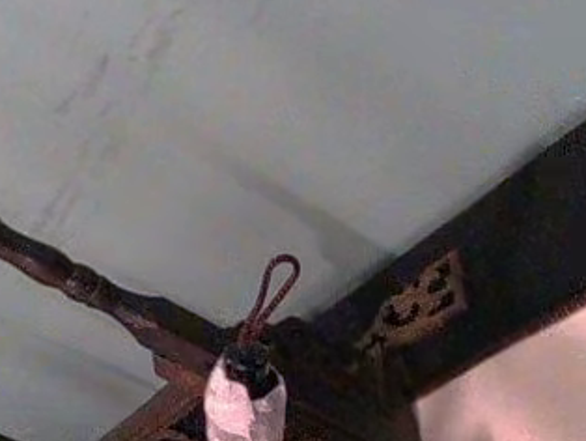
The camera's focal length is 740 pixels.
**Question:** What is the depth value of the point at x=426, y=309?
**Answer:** 35.3 cm

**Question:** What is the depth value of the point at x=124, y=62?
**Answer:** 32.6 cm

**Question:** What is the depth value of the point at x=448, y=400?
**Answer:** 31.3 cm

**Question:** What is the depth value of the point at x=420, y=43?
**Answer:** 32.3 cm

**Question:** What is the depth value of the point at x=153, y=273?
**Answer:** 42.2 cm

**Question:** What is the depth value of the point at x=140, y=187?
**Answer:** 37.6 cm

